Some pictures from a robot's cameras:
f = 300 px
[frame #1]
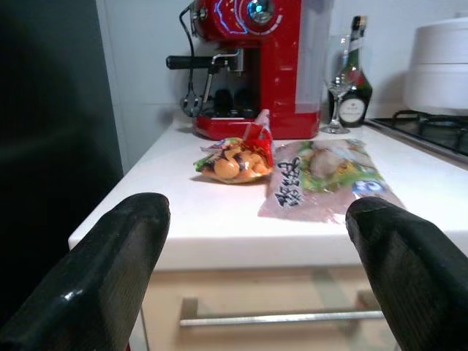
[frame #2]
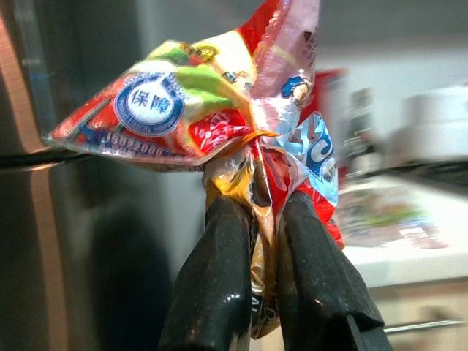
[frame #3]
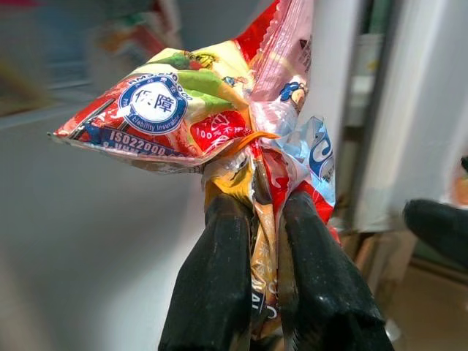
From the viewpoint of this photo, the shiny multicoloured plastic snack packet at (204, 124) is 96 millimetres away.
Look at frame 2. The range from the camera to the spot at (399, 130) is 903 millimetres.
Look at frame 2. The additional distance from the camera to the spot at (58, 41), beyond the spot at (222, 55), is 189 millimetres.
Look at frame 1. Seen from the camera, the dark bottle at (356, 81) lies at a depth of 656 millimetres.
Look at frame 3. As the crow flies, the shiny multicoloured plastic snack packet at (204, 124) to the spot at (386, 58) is 289 millimetres.
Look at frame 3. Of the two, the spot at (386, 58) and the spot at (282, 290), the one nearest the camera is the spot at (282, 290).
